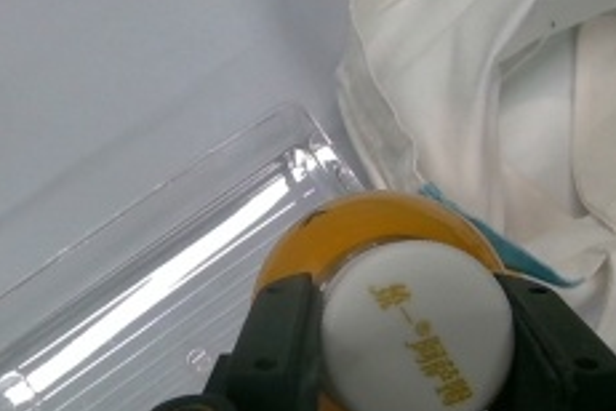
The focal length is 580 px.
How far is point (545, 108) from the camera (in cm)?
35.6
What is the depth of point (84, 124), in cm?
34.1
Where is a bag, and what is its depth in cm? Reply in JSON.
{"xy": [596, 102], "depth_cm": 35.6}
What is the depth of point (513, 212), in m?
0.340
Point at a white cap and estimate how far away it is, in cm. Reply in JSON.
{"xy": [414, 302], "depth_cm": 9.1}
